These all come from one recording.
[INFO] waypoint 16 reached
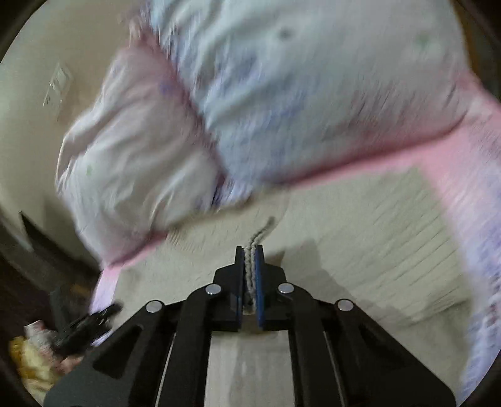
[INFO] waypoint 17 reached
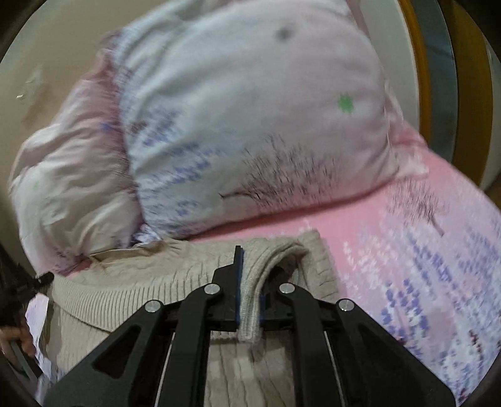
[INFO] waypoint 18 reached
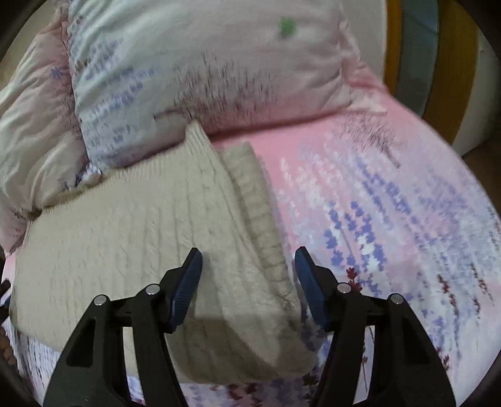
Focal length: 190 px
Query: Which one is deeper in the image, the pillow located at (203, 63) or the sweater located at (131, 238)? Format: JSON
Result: {"value": "pillow"}
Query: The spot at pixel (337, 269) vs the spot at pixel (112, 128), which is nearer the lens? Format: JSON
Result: {"value": "spot at pixel (337, 269)"}
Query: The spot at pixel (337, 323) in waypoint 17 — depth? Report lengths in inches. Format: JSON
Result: {"value_in": 2.3}
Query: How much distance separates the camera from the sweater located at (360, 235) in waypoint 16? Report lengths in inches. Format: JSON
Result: {"value_in": 5.0}
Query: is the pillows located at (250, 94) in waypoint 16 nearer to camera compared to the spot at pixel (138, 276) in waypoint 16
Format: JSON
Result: {"value": true}
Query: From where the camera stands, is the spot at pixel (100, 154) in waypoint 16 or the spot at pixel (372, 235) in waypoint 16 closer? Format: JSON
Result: {"value": "spot at pixel (372, 235) in waypoint 16"}
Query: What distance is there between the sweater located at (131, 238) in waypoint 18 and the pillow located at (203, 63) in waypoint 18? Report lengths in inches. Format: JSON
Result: {"value_in": 7.0}
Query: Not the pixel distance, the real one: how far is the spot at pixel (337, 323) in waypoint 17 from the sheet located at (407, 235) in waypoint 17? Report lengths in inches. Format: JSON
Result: {"value_in": 7.4}
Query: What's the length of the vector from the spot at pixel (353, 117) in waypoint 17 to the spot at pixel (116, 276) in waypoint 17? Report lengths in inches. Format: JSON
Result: {"value_in": 14.3}
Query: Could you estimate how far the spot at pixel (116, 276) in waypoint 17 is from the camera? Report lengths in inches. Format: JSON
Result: {"value_in": 8.5}
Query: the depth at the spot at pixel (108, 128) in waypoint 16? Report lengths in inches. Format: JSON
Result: {"value_in": 8.1}
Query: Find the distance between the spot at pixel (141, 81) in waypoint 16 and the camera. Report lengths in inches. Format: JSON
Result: {"value_in": 8.0}
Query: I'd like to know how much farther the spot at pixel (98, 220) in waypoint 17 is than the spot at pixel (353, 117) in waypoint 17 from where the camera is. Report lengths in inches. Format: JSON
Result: {"value_in": 2.5}
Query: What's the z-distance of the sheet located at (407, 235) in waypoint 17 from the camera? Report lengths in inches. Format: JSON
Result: {"value_in": 6.5}
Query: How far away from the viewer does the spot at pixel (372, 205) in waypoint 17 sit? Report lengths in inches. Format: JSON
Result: {"value_in": 8.5}
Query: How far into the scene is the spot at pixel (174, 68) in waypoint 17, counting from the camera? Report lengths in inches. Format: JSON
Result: {"value_in": 6.1}
